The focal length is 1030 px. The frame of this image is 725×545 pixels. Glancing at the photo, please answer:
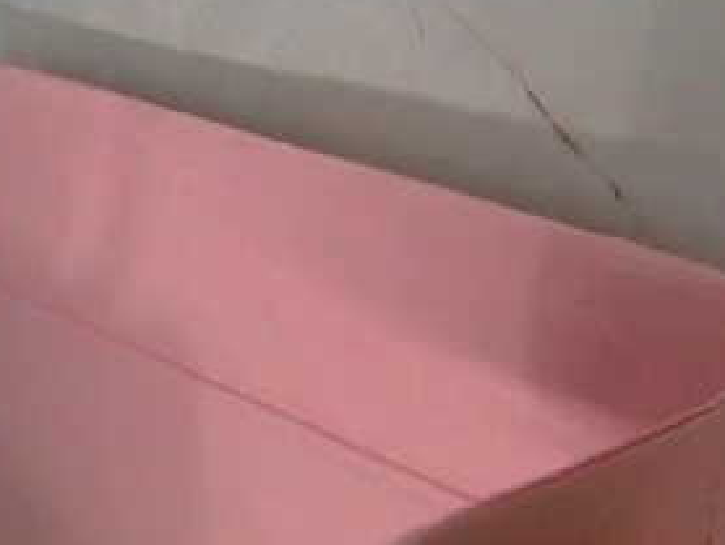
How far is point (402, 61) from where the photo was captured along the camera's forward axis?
12.7cm

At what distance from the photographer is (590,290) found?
0.111 meters

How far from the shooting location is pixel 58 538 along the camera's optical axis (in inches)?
7.12

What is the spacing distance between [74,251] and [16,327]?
2.4 centimetres

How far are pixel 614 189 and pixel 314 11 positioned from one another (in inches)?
1.86

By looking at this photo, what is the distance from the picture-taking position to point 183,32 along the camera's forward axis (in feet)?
0.487

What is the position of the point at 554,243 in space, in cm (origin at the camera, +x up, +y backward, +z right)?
(0.3, -11.3, 2.1)

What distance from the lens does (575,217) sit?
0.380 feet

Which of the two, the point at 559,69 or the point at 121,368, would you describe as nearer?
the point at 559,69

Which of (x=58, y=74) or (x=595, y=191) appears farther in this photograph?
(x=58, y=74)

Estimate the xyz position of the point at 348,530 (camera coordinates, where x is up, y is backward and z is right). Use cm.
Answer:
(-3.6, -14.1, -0.2)

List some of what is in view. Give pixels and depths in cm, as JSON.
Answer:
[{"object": "long side wall", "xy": [376, 293], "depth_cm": 13.0}]

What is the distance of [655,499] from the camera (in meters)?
0.088

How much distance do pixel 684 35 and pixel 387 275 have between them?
45 millimetres

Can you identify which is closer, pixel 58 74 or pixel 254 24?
pixel 254 24

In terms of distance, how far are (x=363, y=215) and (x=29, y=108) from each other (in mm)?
62

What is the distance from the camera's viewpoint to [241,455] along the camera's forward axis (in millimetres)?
151

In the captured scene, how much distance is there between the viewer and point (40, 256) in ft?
0.556
